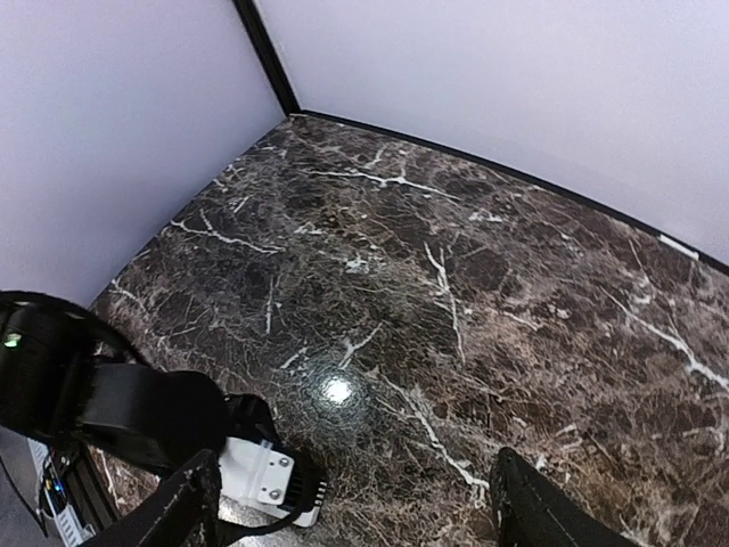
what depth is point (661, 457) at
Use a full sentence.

In camera coordinates, point (661, 457) has a depth of 270 mm.

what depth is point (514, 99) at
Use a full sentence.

In camera coordinates, point (514, 99) has a depth of 454 mm.

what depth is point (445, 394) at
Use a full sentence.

In camera coordinates, point (445, 394) has a depth of 377 mm.

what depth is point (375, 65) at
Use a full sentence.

In camera coordinates, point (375, 65) has a depth of 578 mm.

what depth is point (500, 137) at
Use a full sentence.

In camera coordinates, point (500, 137) has a depth of 517 mm.

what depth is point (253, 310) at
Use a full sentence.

In camera coordinates, point (253, 310) has a depth of 507 mm.

